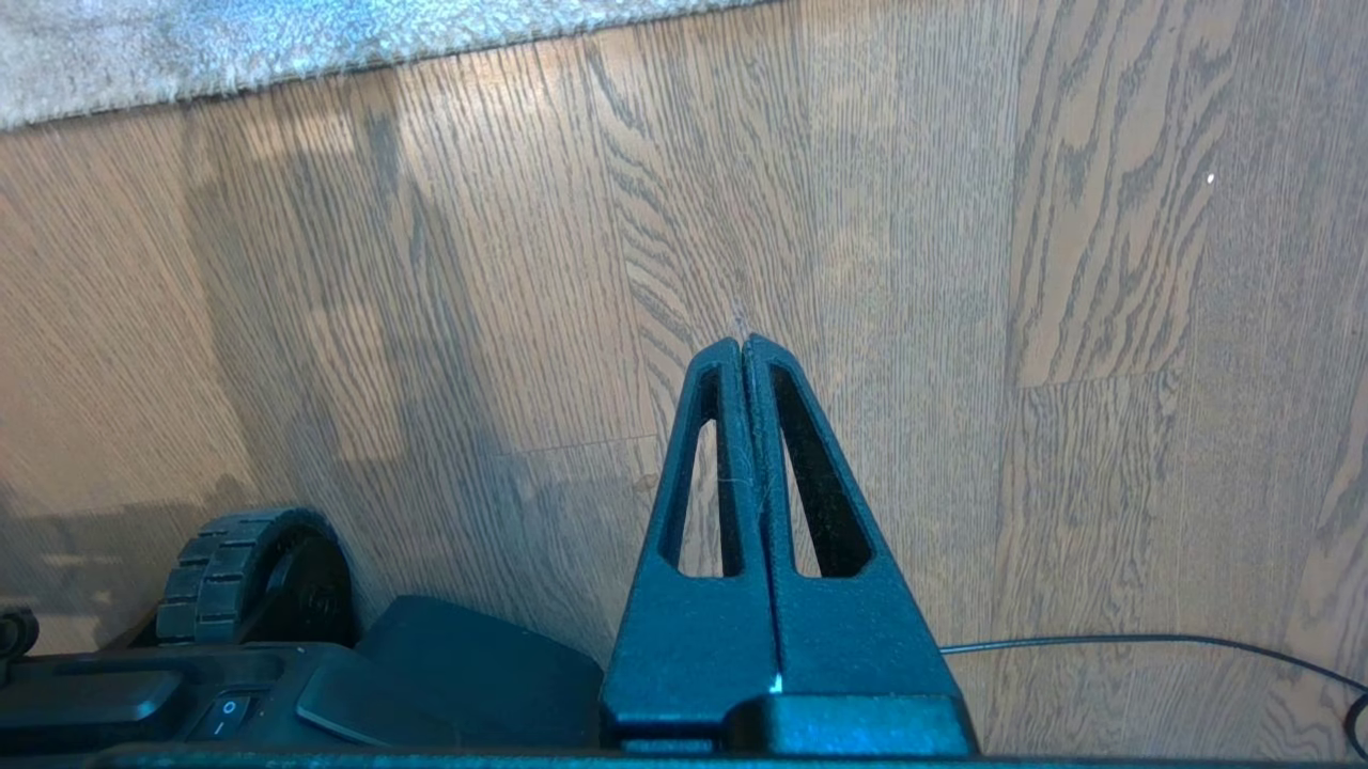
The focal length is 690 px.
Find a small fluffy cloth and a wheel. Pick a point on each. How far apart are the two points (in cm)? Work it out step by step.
Small fluffy cloth: pixel (97, 55), depth ≈ 38.6 cm
Wheel: pixel (263, 562), depth ≈ 45.5 cm
Difference in the image plane ≈ 30.8 cm
Depth difference = 45.5 − 38.6 = 6.9 cm
Straight-line distance = √(difference in the image plane² + depth difference²) = √(30.8² + 6.9²) = 31.6 cm
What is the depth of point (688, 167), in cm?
42.7
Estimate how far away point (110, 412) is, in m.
0.506
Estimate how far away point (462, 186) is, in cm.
43.4
